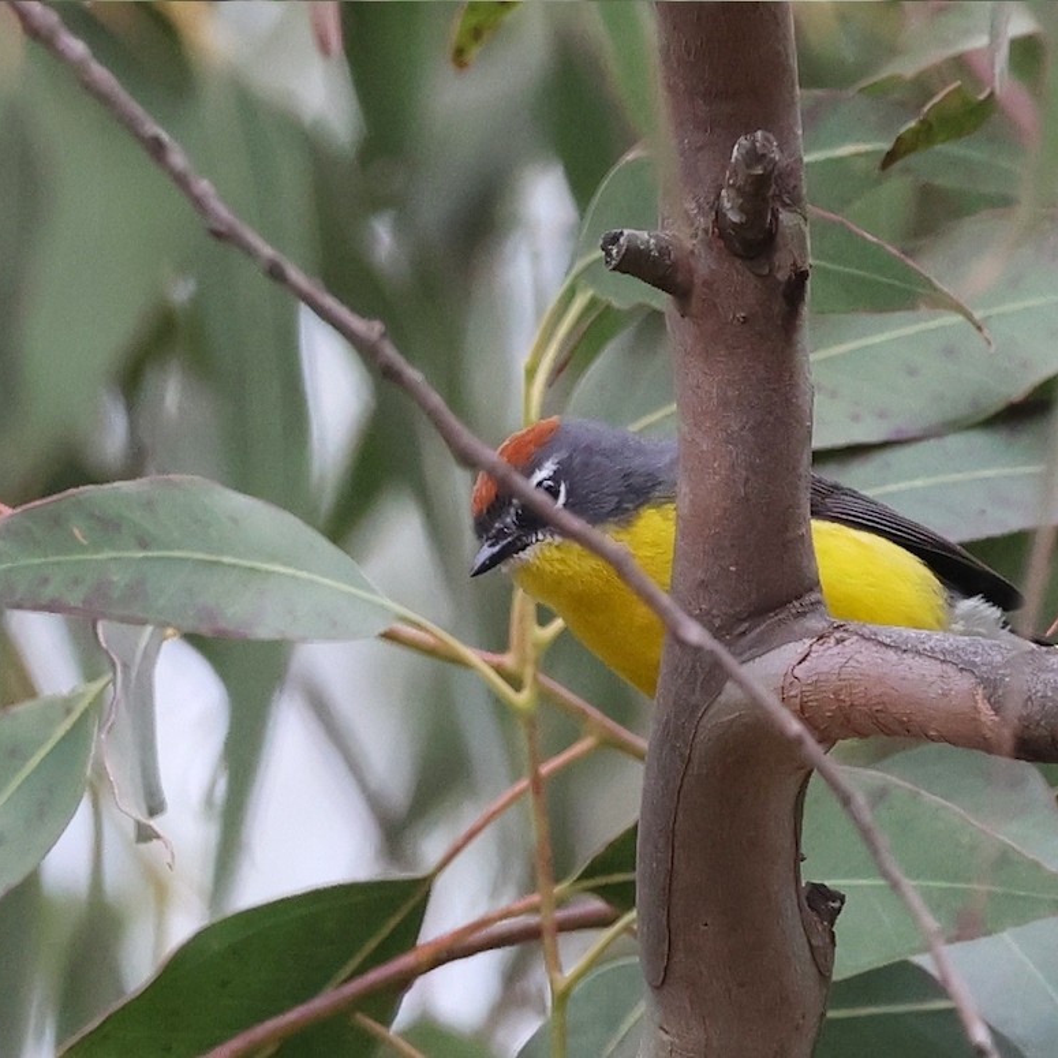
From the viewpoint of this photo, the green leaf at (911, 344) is 426 millimetres away.
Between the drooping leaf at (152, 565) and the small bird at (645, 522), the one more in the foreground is the drooping leaf.
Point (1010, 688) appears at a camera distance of 289 millimetres.
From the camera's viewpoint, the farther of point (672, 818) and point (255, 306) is point (255, 306).
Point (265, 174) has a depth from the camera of 473 millimetres.
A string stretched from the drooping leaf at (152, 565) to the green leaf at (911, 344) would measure 127 millimetres.
